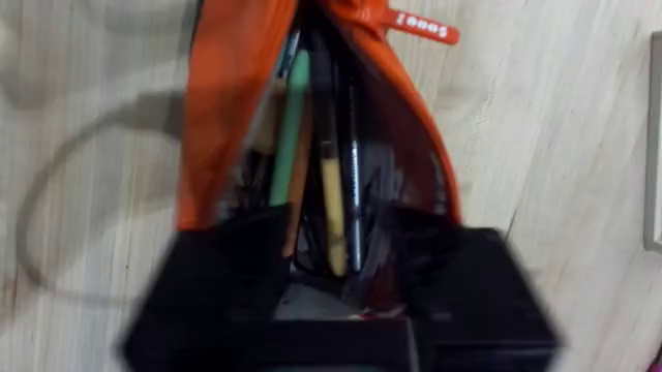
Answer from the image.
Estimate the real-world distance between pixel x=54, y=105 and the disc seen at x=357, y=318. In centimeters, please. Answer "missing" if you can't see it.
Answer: missing
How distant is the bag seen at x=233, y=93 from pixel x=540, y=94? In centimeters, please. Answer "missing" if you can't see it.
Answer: Approximately 22.5 cm
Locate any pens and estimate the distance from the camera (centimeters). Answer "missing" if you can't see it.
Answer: x=333, y=196, 21.7 cm
